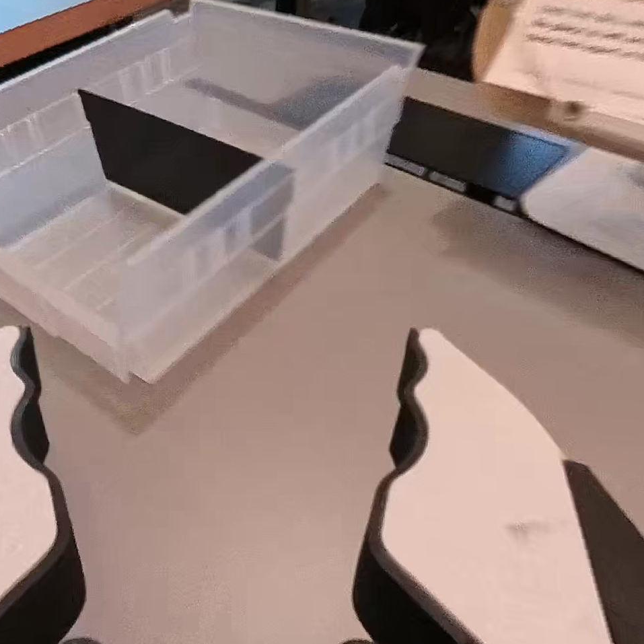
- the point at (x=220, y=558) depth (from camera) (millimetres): 243
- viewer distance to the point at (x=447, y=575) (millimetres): 71
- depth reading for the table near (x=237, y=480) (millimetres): 272
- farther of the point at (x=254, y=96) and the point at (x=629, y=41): point at (x=254, y=96)
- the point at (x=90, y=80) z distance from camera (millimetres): 401
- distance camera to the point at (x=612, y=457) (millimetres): 303
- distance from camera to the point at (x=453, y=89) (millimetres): 587
